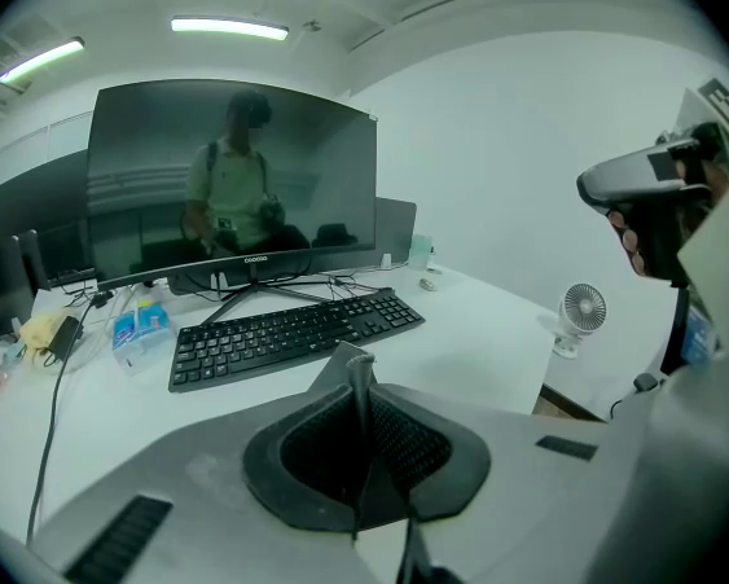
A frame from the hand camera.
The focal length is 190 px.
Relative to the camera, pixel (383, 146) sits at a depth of 100.9 cm.
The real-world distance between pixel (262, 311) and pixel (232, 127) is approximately 35.6 cm.
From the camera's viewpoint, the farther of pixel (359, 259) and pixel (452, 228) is pixel (452, 228).
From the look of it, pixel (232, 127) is 23.6 cm from the camera.
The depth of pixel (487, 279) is 71.8 cm.
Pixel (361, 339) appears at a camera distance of 31.4 cm.
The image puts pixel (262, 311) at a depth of 37.2 cm.
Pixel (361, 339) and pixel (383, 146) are 118.0 cm apart.
